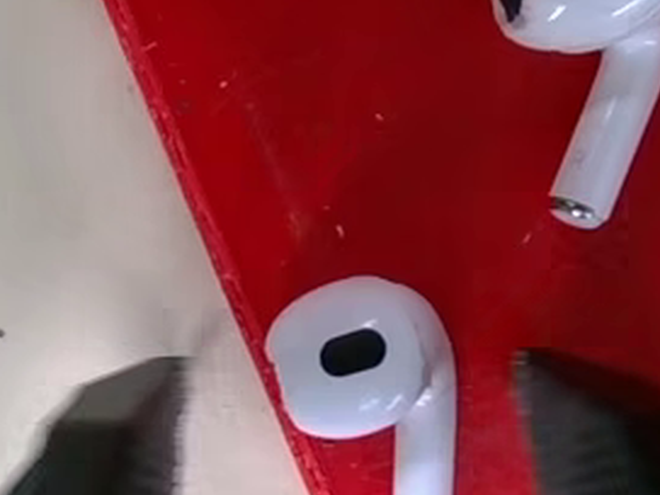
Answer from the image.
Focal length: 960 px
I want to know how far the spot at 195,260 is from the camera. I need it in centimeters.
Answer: 10.6 centimeters or so.
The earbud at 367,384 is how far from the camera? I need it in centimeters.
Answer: 9.5 centimeters, roughly.
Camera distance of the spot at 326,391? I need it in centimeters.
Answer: I'd say 9.4 centimeters.
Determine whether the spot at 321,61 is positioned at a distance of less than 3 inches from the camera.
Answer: no
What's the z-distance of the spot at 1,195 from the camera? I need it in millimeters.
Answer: 104 millimeters from the camera.
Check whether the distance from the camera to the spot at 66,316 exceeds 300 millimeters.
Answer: no
